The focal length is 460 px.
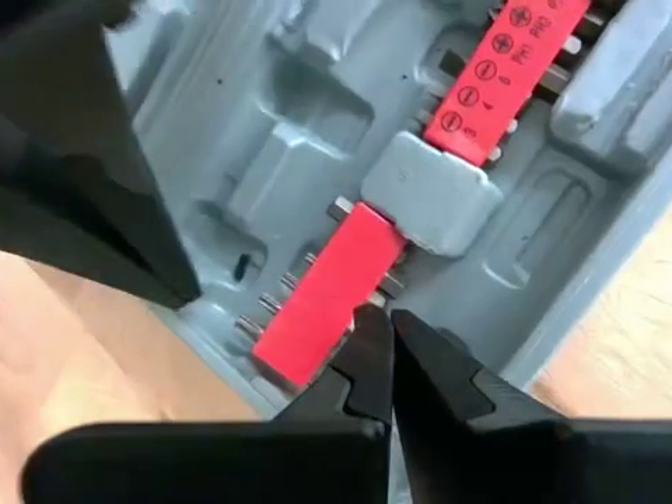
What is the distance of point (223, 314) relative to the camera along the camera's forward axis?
0.480ft

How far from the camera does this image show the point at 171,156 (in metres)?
0.153

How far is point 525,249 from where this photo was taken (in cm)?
12.2

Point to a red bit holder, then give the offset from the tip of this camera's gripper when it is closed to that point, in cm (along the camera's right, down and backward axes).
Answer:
(324, 297), offset (-1.8, -0.6, -2.0)

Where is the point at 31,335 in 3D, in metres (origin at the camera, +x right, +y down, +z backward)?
(-0.127, 0.035, -0.193)

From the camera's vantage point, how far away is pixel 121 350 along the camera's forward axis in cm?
17.5

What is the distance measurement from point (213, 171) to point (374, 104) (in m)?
0.057

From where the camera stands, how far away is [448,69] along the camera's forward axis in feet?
0.416

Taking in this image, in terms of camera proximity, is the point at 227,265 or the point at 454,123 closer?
the point at 454,123

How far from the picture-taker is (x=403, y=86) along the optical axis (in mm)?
132

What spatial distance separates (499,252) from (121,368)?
144mm

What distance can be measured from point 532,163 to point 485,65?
0.095ft

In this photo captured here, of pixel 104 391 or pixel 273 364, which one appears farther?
pixel 104 391

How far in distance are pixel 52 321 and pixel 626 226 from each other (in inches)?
8.07

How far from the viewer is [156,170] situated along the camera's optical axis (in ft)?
0.505

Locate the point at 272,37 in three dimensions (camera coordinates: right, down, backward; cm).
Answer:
(-2.0, -6.7, -14.2)

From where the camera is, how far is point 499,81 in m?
0.117

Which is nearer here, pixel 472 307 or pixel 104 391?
pixel 472 307
